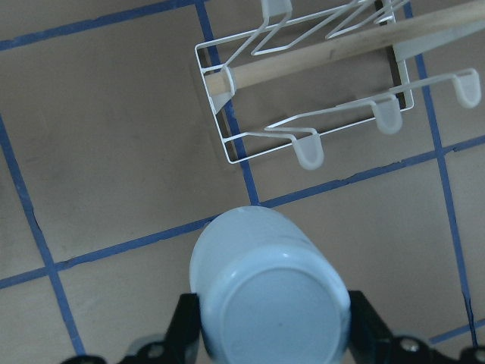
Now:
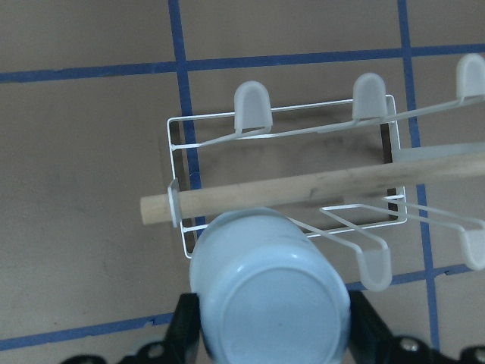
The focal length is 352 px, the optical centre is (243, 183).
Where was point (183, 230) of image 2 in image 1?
[223, 140]
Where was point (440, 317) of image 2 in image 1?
[453, 189]
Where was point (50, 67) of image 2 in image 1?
[88, 17]
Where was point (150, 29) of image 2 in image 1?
out of view
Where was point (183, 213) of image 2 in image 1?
[238, 83]
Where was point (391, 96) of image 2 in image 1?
out of view
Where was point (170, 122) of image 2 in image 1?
[197, 49]
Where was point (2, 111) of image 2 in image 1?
[56, 62]
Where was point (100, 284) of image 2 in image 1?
[162, 197]
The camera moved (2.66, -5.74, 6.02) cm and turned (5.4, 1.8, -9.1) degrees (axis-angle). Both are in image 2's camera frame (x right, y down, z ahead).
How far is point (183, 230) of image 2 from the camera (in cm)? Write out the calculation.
Match in image 1: (223, 140)
Lens distortion: small
With the camera's turn undone = (223, 140) rotated by (-5.4, -1.8, 9.1) degrees = (217, 170)
Parallax in y = 170 - 230 = -60 px
Pixels from centre = 170 - 183 = -13 px
Depth = (focal length * move down - pixels from centre * move ahead) / parallax = (352 * (-5.74) - (-13) * 6.02) / (-60) = (-2020.48 - (-78.26)) / (-60) = -1942.22 / (-60) = 32.4 cm
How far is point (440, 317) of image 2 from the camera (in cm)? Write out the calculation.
Match in image 1: (453, 189)
Lens distortion: small
With the camera's turn undone = (453, 189) rotated by (-5.4, -1.8, 9.1) degrees = (434, 254)
Parallax in y = 254 - 317 = -63 px
Pixels from centre = 254 - 183 = 71 px
Depth = (focal length * move down - pixels from centre * move ahead) / parallax = (352 * (-5.74) - 71 * 6.02) / (-63) = (-2020.48 - 427.42) / (-63) = -2447.9 / (-63) = 38.9 cm
